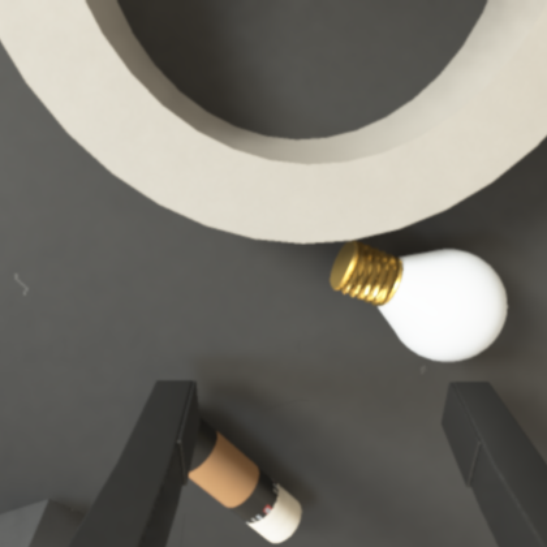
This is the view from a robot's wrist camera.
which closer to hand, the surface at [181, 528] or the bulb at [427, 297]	the bulb at [427, 297]
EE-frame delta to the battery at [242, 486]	left by 0.021 meters, then down by 0.030 meters, then back by 0.000 meters
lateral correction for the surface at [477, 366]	right
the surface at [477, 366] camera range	0.142 meters
